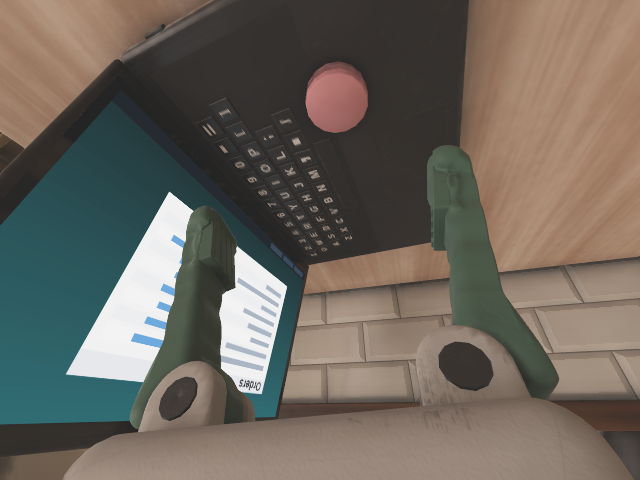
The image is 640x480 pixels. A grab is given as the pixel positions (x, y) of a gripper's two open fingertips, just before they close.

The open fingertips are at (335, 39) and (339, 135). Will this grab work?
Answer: Yes

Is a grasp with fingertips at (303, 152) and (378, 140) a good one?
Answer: No

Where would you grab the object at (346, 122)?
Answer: [[292, 98], [382, 87]]

